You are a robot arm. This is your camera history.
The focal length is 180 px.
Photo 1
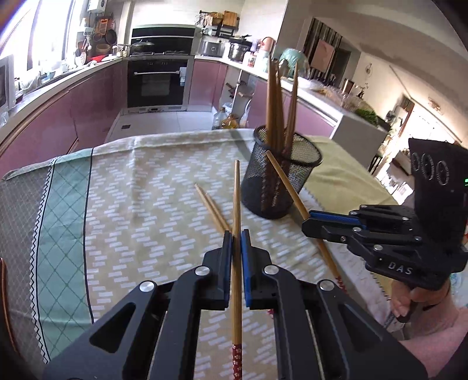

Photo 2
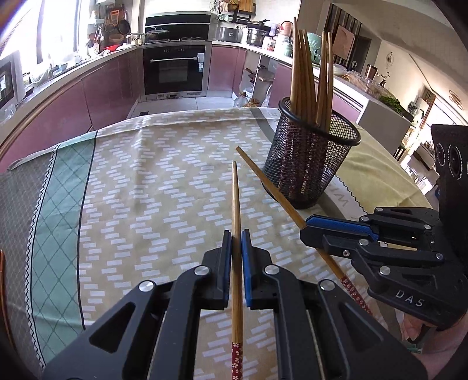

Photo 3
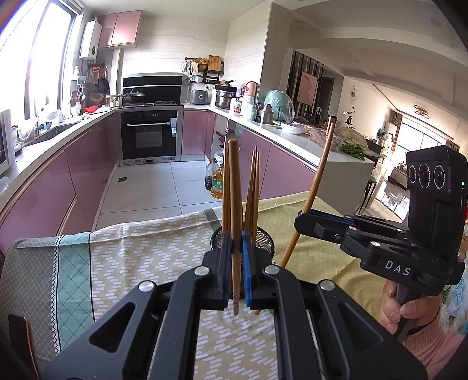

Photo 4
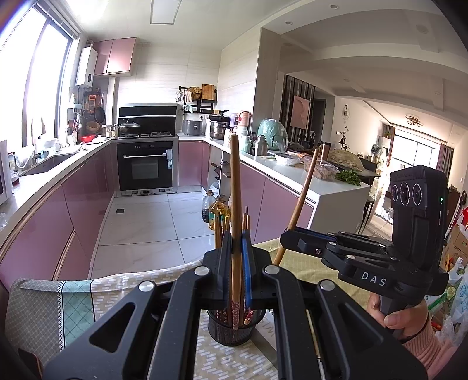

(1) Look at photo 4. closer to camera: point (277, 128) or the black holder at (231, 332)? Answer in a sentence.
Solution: Between the black holder at (231, 332) and point (277, 128), the nearer to the camera turns out to be the black holder at (231, 332).
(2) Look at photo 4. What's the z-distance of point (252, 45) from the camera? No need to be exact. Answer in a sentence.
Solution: From where the picture was taken, point (252, 45) is about 1.5 m away.
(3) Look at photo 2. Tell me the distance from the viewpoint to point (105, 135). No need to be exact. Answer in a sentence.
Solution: The distance between the lens and point (105, 135) is 0.2 m.
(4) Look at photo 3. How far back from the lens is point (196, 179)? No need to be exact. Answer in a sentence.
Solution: The camera sees point (196, 179) at a depth of 2.1 m.
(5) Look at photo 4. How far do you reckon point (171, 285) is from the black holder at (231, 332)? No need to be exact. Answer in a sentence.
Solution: Point (171, 285) and the black holder at (231, 332) sit about 0.2 m from each other.
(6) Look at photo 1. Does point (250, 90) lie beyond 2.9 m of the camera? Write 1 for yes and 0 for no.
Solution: 0
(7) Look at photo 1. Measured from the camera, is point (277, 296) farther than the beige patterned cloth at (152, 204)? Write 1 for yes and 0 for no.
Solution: 0
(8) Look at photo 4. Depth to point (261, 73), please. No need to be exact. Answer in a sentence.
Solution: Point (261, 73) sits 1.6 m from the camera.
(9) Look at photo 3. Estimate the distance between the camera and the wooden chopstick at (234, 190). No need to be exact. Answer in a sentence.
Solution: The estimated depth of the wooden chopstick at (234, 190) from the camera is 0.1 m.
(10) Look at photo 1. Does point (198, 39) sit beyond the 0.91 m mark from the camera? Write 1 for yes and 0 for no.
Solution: 1
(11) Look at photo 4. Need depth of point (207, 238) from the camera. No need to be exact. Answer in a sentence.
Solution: The camera sees point (207, 238) at a depth of 1.6 m.
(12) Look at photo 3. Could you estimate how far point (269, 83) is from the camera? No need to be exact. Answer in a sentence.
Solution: The distance between the lens and point (269, 83) is 1.6 m.
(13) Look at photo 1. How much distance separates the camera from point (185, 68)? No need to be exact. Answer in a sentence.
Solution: The depth of point (185, 68) is 1.8 m.
